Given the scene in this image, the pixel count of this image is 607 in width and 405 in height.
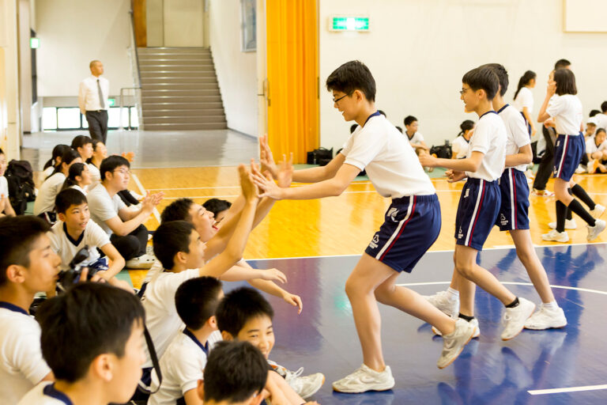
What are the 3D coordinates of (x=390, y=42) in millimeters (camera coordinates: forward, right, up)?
(12555, 1516, 2804)

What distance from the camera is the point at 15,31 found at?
1202cm

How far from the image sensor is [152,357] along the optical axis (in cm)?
202

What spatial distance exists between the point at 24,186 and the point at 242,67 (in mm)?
10145

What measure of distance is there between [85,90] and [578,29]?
28.4ft

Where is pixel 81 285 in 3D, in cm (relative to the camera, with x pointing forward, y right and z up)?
(165, -51, -19)

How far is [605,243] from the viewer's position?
21.5 feet

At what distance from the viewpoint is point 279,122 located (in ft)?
40.8

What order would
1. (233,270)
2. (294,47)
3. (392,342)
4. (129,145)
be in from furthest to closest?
(129,145)
(294,47)
(392,342)
(233,270)

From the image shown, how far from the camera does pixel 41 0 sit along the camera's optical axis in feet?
68.6

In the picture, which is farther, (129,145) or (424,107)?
(129,145)

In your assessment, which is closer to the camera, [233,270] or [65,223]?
[233,270]

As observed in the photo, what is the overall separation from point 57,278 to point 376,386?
1698 mm

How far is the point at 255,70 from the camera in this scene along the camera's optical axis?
15.8 m

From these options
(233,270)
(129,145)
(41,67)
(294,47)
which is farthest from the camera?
(41,67)

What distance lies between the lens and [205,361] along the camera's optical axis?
8.61 ft

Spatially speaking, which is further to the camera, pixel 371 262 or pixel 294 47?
pixel 294 47

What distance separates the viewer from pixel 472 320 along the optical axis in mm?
4082

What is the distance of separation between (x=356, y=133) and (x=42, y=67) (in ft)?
64.2

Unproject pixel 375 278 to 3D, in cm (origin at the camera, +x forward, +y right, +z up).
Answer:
(343, 34, -36)

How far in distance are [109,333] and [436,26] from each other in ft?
39.2

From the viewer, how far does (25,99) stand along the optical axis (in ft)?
61.8

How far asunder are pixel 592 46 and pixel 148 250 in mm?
10168
